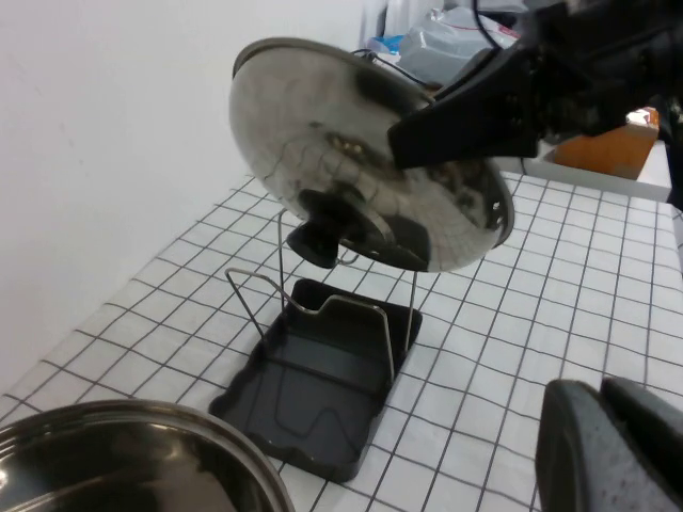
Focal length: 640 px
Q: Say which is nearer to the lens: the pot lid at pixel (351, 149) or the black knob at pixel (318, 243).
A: The pot lid is in front.
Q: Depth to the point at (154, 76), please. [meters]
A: About 0.665 m.
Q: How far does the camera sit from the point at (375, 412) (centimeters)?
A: That's 56.9 cm.
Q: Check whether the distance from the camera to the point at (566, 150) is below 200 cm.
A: Yes
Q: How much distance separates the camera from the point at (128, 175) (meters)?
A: Its depth is about 0.673 m.
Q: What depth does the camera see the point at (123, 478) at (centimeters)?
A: Looks like 41.5 cm.
